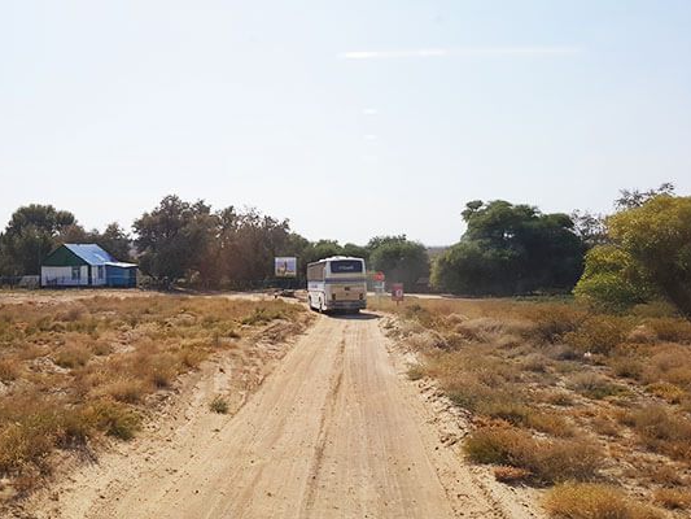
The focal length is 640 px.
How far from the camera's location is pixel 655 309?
1202 inches

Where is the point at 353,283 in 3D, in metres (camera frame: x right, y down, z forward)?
(0.53, 1.64, 43.22)

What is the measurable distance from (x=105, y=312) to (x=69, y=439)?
31.4m

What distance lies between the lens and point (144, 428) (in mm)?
11505

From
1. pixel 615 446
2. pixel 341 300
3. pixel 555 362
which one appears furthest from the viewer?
pixel 341 300

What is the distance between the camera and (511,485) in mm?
8453

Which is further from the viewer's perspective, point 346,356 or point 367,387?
point 346,356

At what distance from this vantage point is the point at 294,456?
988cm

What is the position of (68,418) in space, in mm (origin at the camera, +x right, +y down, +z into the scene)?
(-4469, 2560, 10241)

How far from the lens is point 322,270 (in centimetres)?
4533

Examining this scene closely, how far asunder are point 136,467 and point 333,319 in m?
30.2

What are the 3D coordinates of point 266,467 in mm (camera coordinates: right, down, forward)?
(-1150, 3027, 9265)

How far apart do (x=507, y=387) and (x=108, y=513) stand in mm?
10098

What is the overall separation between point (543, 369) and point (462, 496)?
38.2 ft

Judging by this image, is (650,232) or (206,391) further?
(650,232)

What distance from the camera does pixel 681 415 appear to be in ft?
43.3

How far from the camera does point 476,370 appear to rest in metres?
16.6

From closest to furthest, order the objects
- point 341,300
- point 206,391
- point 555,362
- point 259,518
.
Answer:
point 259,518 → point 206,391 → point 555,362 → point 341,300

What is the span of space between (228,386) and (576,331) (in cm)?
1514

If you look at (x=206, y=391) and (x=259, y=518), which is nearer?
(x=259, y=518)

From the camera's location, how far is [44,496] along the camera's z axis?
307 inches

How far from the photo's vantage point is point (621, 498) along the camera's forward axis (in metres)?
7.47

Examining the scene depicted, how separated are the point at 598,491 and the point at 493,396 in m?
5.97
